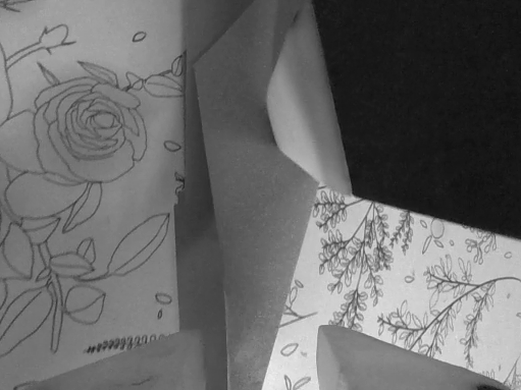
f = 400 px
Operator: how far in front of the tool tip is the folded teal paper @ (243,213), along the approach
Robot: approximately 2.8 centimeters
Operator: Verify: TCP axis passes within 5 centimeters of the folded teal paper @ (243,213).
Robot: yes
